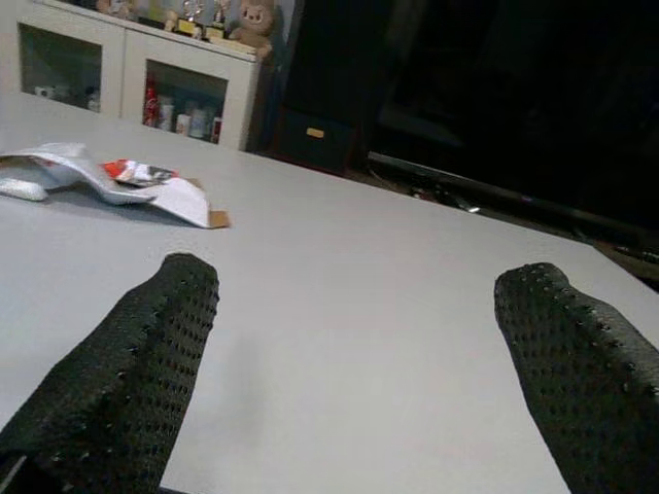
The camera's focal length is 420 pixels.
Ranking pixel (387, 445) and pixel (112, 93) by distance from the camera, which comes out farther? Pixel (112, 93).
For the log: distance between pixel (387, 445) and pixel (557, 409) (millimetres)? 192 mm.
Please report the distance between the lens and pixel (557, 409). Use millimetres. 78 mm.
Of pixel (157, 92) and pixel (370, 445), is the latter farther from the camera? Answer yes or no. No.
